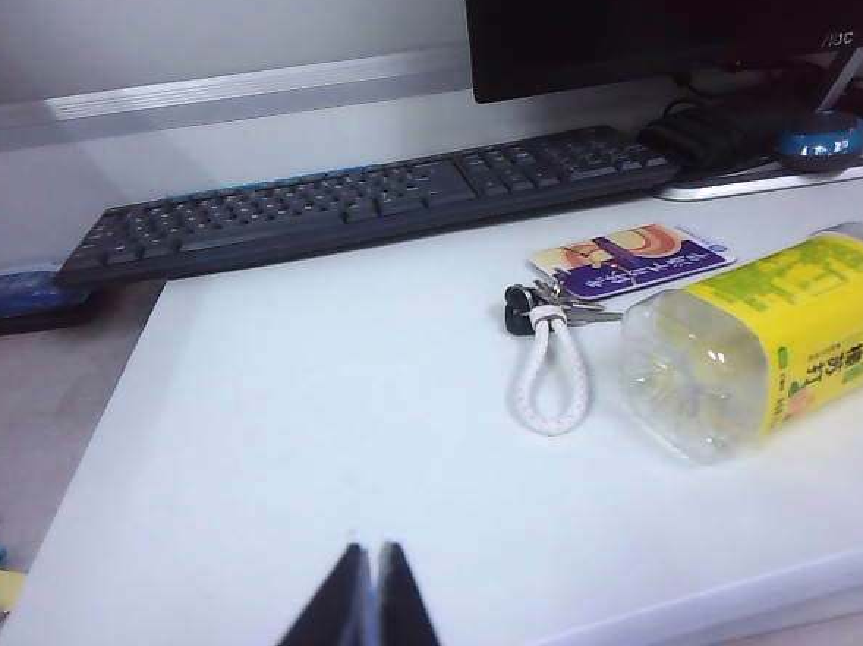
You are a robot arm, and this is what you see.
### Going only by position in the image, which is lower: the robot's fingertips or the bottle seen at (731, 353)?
The robot's fingertips

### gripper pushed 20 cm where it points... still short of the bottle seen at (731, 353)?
No

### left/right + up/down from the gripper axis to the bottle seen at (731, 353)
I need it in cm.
right 10.8 / down 5.1

